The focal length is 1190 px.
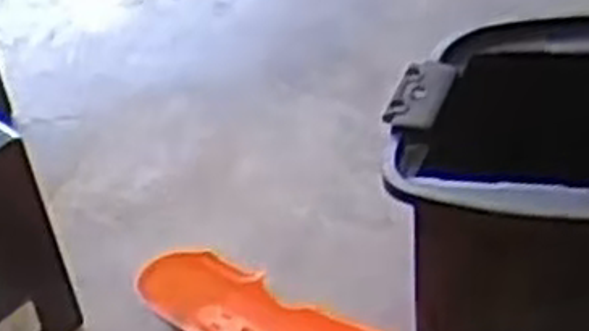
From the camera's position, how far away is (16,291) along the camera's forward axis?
1.177 m

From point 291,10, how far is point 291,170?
0.330m

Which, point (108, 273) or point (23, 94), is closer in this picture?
point (108, 273)

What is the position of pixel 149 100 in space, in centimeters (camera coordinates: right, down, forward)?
(-19.0, -8.4, 154.9)

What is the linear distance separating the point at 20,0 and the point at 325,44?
47.2 centimetres

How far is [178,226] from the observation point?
52.71 inches

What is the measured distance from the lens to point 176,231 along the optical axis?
1.328 m

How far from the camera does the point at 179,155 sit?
57.66 inches

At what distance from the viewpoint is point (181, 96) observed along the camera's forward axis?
1.535 m

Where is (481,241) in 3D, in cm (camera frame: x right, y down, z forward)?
(14.2, 5.7, 89.7)

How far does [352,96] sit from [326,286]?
34.6 centimetres

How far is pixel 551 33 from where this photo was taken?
101.6cm

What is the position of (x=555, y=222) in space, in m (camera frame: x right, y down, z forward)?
(0.187, 0.040, 0.847)

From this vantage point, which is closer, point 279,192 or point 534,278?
point 534,278

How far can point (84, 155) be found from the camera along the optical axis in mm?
1471

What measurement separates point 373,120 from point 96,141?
353mm

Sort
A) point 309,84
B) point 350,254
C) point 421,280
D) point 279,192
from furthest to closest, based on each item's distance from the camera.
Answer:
point 309,84, point 279,192, point 350,254, point 421,280

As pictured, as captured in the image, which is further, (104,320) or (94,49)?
(94,49)

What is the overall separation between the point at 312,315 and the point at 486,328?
9.93 inches

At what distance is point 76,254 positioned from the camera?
133.0 centimetres

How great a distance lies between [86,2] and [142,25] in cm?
8.8

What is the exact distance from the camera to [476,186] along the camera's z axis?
0.897m

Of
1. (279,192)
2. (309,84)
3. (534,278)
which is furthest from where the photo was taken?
(309,84)
